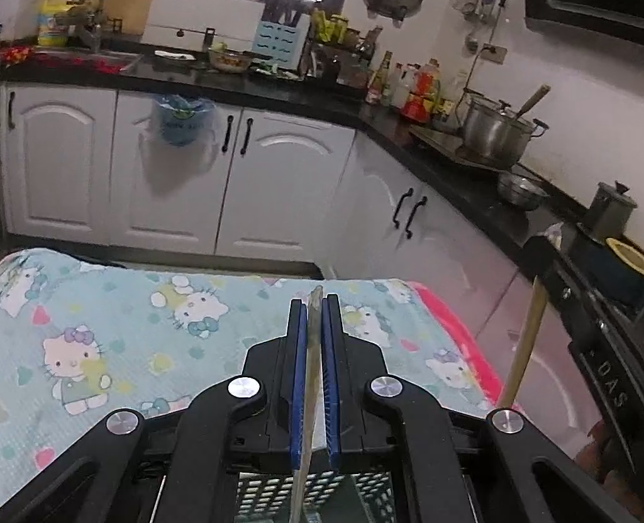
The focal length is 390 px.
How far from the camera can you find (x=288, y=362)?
0.092m

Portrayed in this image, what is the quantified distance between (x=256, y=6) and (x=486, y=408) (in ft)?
5.562

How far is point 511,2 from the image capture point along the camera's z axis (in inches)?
48.98

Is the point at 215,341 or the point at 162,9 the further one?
the point at 162,9

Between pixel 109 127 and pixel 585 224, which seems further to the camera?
pixel 109 127

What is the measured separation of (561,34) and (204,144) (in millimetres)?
1367

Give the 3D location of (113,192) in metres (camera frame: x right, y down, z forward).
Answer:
(-0.715, -0.226, 1.179)

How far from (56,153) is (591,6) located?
1818 millimetres

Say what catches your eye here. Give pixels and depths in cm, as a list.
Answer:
- green slotted utensil basket (359, 506): 27.4 cm
- blue Hello Kitty cloth (107, 324): 46.4 cm

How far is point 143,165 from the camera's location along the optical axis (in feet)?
3.798

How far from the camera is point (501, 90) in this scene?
4.461ft

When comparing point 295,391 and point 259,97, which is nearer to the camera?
point 295,391

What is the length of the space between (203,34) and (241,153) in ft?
2.233

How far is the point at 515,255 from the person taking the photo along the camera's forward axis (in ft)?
2.262

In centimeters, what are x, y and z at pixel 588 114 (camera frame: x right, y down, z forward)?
(90.1, -46.1, 100.4)

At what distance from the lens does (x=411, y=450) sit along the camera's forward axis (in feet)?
0.208

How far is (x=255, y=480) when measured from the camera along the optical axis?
0.850 feet

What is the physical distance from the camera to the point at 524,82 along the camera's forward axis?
1.250 meters
